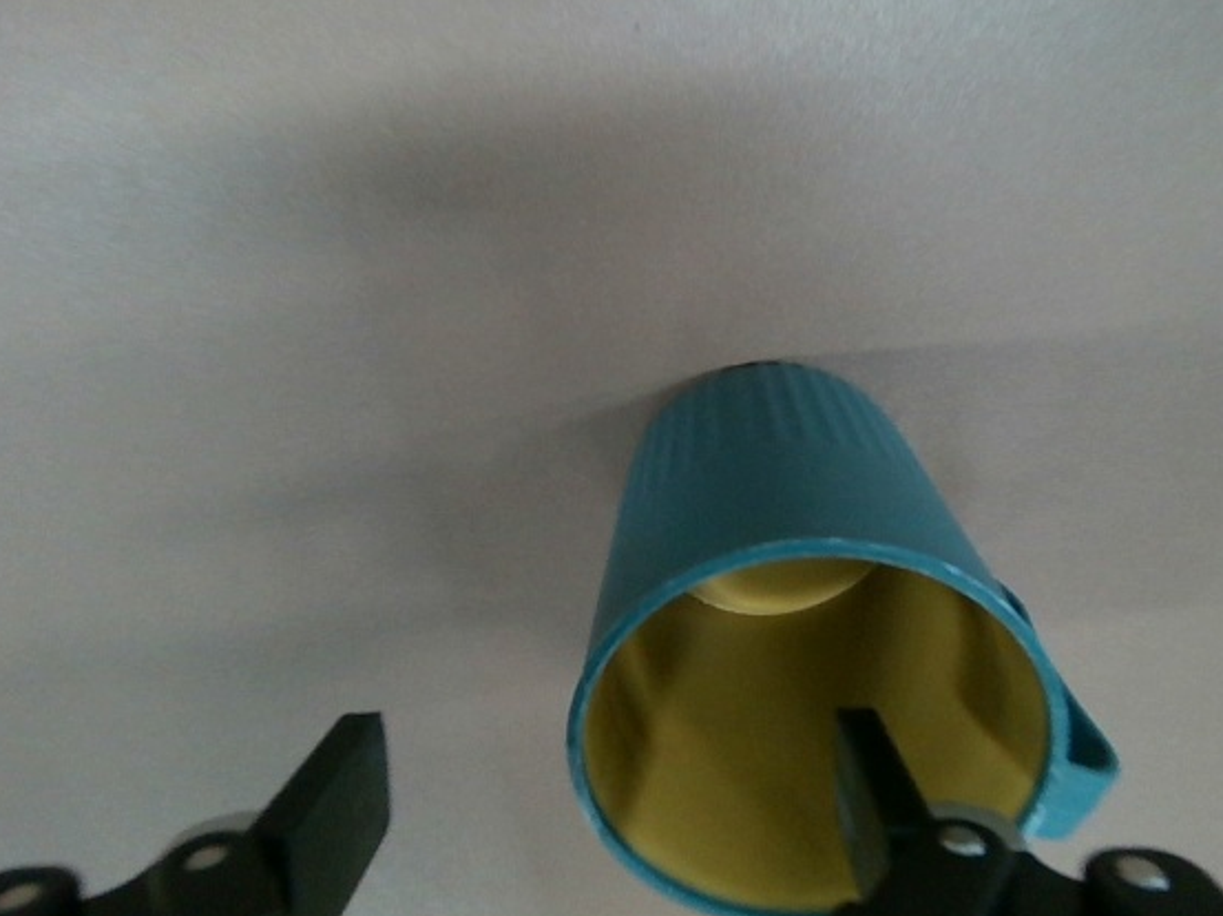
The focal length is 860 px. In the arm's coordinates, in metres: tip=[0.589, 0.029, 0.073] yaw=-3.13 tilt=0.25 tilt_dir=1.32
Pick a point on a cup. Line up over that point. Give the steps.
Cup: pixel (613, 740)
Going straight down, the gripper lands at: (610, 733)
Error right in the image ≈ 0.000 m
Error up in the image ≈ -0.004 m
Image right, in the arm's axes = (cos(yaw), sin(yaw)) = (cos(-3.13), sin(-3.13)) = (-1.000, -0.012)
Image up, in the arm's axes = (-sin(yaw), cos(yaw)) = (0.012, -1.000)
Move = error right × image right + error up × image up = 0.000 × (-1.000, -0.012) + (-0.004) × (0.012, -1.000) = (0.000, 0.004) m
Goal = tip + move = (0.589, 0.029) + (0.000, 0.004) = (0.589, 0.033) m
Length of the move = √(0.000² + 0.004²) = 0.004 m
Lined up to begin with (within 0.02 m)? 0.004 < 0.02, so yes
